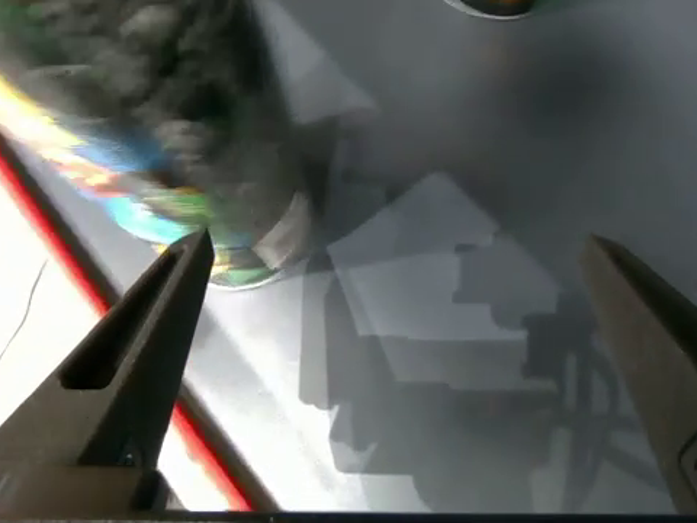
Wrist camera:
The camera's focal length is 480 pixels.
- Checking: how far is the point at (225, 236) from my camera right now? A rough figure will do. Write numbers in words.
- Sixteen centimetres
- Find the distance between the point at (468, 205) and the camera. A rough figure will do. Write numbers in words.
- Twenty-one centimetres
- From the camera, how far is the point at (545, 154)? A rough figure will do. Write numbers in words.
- Twenty-two centimetres
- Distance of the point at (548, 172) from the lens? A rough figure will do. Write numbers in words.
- Twenty-one centimetres
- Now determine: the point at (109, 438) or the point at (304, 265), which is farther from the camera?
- The point at (304, 265)
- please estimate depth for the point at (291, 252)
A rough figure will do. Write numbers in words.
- Twenty centimetres
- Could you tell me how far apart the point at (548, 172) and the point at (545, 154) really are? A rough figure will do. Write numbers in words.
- One centimetre
